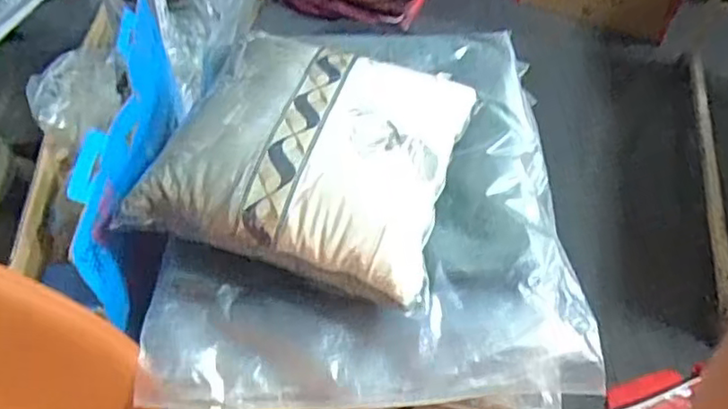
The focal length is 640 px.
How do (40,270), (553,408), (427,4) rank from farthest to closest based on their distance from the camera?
(427,4) → (40,270) → (553,408)

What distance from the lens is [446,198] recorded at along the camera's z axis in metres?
0.883

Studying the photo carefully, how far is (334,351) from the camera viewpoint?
774 millimetres

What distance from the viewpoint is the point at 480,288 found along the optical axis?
0.799m

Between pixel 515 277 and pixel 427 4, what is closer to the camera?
pixel 515 277

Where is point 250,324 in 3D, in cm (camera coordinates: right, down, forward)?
(-14.3, 15.1, 80.6)

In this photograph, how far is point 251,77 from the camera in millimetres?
873

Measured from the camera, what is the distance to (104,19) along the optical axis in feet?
3.767

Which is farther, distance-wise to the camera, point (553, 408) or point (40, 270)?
point (40, 270)

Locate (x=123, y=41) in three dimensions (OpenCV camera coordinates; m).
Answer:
(-0.377, -0.255, 1.001)

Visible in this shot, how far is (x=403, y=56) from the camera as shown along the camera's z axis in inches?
38.88

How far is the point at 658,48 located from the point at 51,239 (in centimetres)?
184.3

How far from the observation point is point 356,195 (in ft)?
2.502

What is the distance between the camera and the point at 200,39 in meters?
1.505

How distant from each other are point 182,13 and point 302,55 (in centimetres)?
65.9

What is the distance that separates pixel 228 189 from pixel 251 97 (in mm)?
145

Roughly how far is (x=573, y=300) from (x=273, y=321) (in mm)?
371

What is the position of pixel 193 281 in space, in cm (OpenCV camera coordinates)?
(-21.9, 9.8, 81.9)

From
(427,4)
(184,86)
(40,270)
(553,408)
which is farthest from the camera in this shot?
(427,4)

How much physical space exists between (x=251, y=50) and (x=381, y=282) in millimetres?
414

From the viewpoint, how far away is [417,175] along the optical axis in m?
0.800

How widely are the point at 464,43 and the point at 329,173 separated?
42.1 cm

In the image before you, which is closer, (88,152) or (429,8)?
(88,152)
